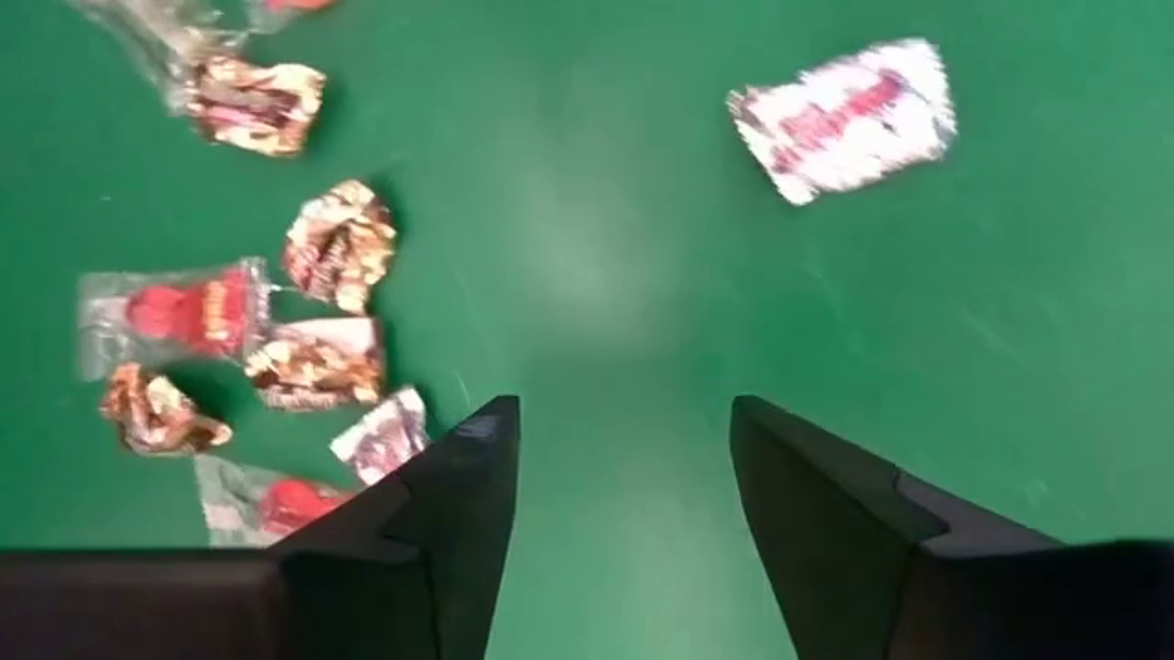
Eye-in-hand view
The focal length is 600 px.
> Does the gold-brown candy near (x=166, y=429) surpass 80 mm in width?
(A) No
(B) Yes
(A) No
